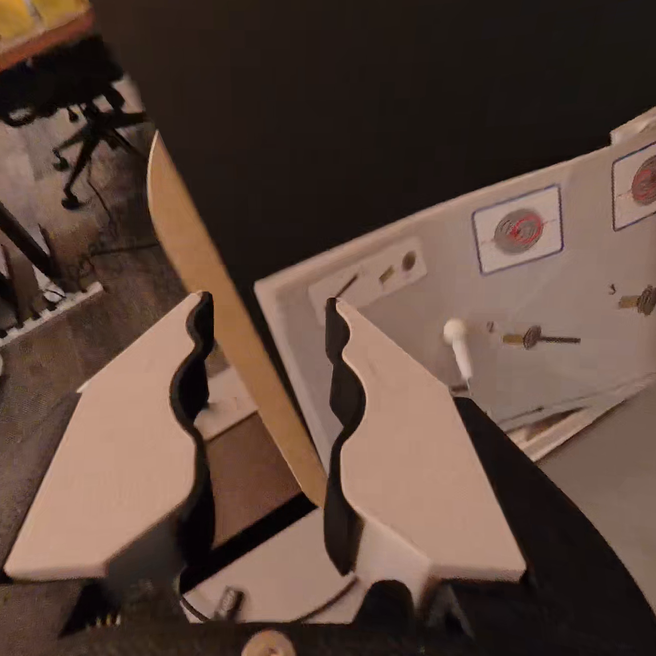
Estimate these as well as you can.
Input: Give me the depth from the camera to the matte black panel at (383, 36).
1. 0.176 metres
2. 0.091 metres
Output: 1
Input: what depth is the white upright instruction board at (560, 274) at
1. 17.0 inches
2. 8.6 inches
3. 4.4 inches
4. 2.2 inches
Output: 2
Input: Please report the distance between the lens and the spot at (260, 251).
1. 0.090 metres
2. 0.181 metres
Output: 2
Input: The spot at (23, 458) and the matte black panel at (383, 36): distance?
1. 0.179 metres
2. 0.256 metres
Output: 1
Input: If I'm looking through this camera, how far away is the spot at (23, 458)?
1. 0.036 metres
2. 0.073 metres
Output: 2
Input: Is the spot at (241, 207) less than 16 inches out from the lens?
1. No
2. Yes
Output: 2
